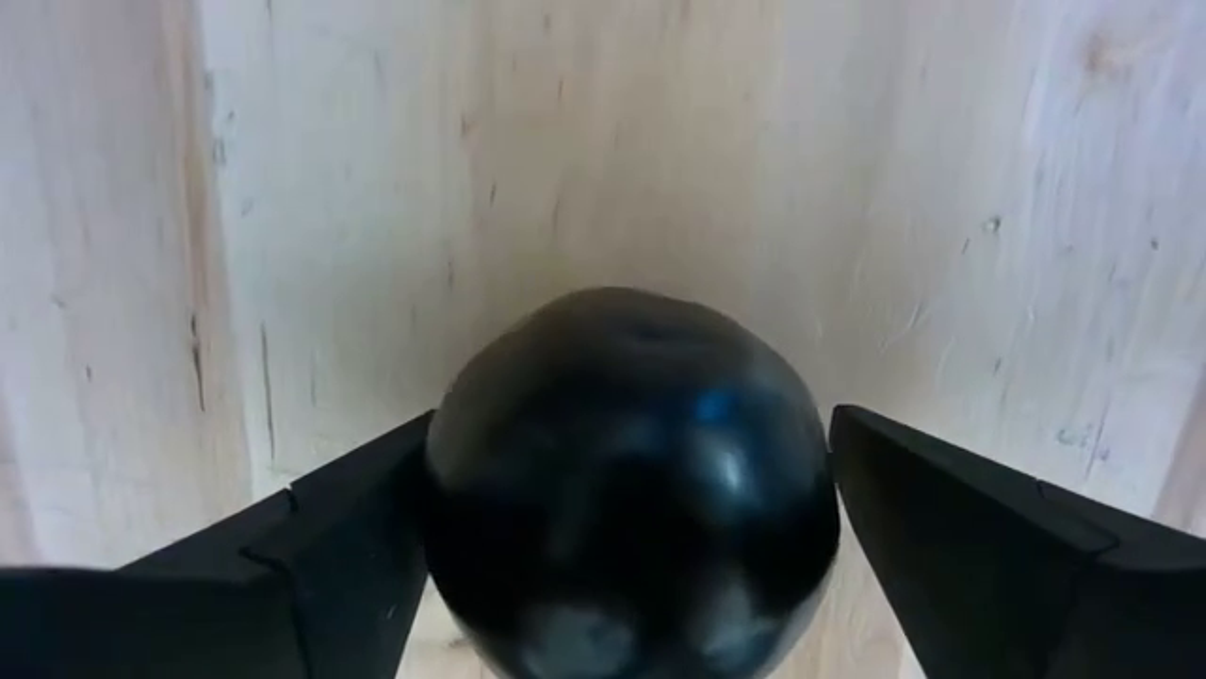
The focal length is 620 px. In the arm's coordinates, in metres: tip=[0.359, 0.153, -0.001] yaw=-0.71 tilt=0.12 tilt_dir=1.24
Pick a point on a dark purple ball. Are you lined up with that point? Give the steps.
Dark purple ball: pixel (632, 489)
Going straight down, the gripper lands at: (657, 440)
Offset right in the image ~ -0.005 m
Offset up in the image ~ 0.010 m (measured parallel to the ground, though from here the point appears below the landing spot)
Image right, in the arm's axes = (cos(yaw), sin(yaw)) = (cos(-0.71), sin(-0.71)) = (0.758, -0.652)
Image up, in the arm's axes = (-sin(yaw), cos(yaw)) = (0.652, 0.758)
Move = offset right * image right + offset up * image up = -0.005 * (0.758, -0.652) + 0.010 * (0.652, 0.758) = (0.003, 0.011) m
Target = tip + move = (0.359, 0.153) + (0.003, 0.011) = (0.362, 0.164) m
Length of the move = sqrt(0.003**2 + 0.011**2) = 0.011 m
Lined up (within 0.02 m)? 0.011 < 0.02, so yes
